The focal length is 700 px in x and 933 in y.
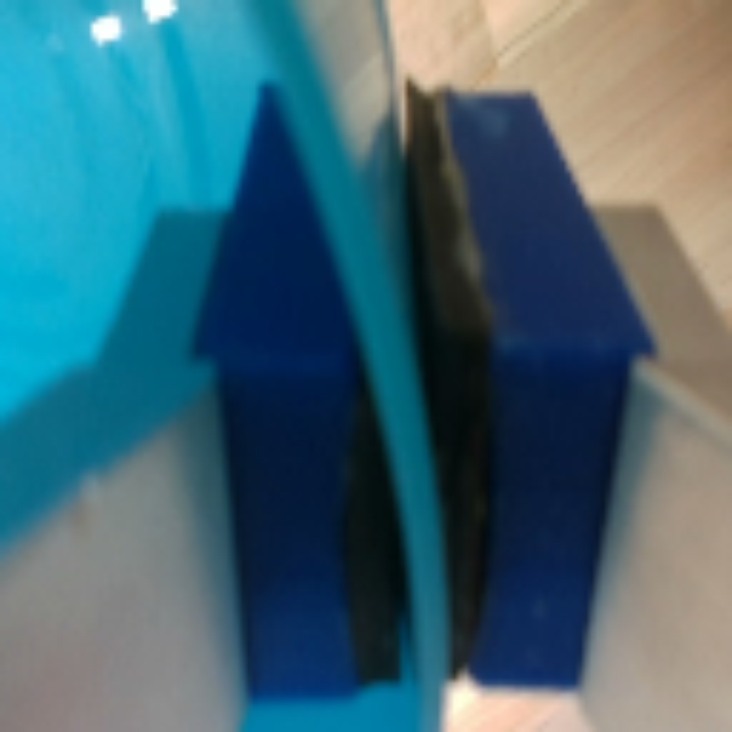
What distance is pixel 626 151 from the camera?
46.2 cm

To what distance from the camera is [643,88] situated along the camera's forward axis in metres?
0.455

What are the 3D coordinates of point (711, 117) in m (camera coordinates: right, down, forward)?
(0.224, -0.121, 0.464)

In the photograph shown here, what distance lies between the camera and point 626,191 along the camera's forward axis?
46.7 centimetres

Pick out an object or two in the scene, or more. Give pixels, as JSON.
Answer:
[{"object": "bowl", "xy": [128, 231]}]

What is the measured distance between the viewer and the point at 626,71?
0.452m

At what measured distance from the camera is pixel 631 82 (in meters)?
0.454

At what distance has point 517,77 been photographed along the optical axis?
0.447 m

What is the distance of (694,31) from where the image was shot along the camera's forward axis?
0.452 metres

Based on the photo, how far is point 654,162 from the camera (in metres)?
0.465

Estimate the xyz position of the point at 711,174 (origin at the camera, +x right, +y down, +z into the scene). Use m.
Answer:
(0.228, -0.094, 0.471)
